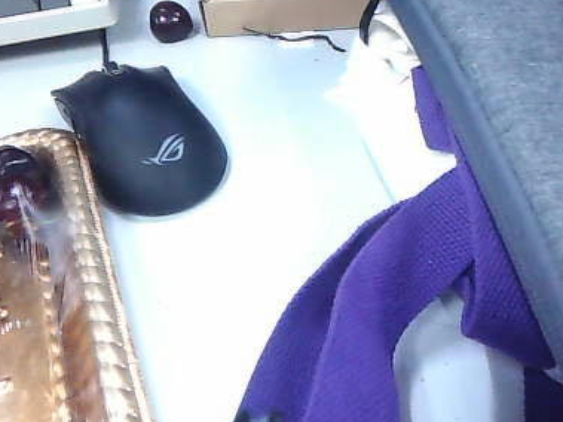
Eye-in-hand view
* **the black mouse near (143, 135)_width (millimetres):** 59
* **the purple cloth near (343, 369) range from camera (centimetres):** 19.8
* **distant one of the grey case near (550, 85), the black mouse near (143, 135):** black mouse
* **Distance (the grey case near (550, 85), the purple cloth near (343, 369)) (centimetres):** 11.1
